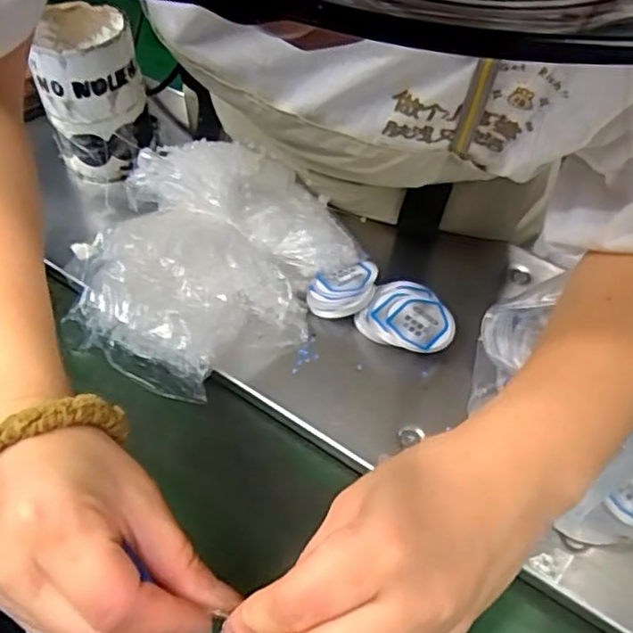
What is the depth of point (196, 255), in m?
0.413
